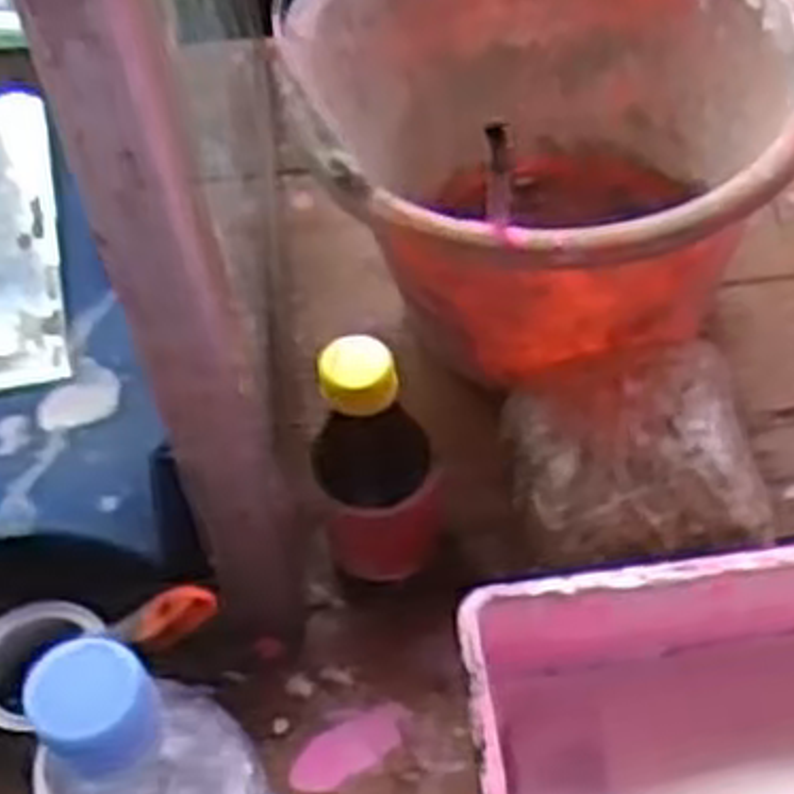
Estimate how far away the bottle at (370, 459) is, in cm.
66.0
